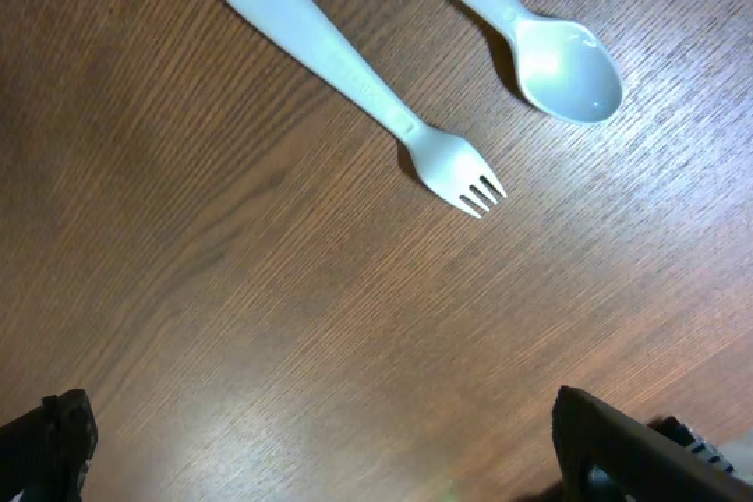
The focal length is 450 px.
Turning the photo 90 degrees so its left edge becomes the bottom, would the spoon at x=569, y=77 be below or above the gripper?
Answer: above
In the camera's image, would moving the fork at x=293, y=23 straight to the right head it toward the spoon at x=569, y=77?
Answer: yes
